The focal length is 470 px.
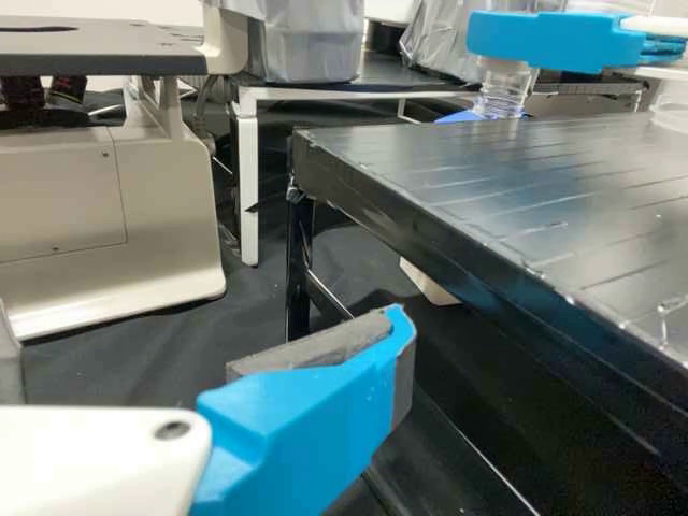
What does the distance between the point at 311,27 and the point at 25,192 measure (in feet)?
0.74

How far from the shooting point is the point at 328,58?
0.37m

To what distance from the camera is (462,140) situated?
0.27 meters

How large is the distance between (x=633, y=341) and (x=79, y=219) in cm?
32.7

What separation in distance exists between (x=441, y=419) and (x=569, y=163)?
0.15 metres

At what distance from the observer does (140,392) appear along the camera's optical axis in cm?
29.7

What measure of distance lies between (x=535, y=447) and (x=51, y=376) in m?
0.31

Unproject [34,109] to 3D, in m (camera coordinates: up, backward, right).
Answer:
(0.101, -0.319, -0.208)

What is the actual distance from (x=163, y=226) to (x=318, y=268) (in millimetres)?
139

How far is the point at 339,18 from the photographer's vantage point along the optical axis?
1.177 feet

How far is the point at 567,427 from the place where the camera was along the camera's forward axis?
30.2 cm

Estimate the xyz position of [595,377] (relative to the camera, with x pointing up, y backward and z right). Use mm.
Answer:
(-33, -129, 68)

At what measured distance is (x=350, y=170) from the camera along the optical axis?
21.9 cm

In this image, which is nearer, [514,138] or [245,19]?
[514,138]

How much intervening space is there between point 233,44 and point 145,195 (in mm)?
129

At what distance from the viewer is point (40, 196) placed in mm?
305

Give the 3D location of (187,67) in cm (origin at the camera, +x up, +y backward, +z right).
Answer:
(11.2, -27.7, -9.2)

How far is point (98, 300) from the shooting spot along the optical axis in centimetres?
34.8

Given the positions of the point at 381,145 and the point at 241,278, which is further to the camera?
the point at 241,278

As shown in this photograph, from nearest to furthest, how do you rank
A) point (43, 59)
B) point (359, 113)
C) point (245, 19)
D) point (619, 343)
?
point (619, 343) → point (43, 59) → point (245, 19) → point (359, 113)

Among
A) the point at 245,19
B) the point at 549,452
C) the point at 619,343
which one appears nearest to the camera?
the point at 619,343

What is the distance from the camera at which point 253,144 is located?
38.1 centimetres

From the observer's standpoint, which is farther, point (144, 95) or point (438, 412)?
point (144, 95)
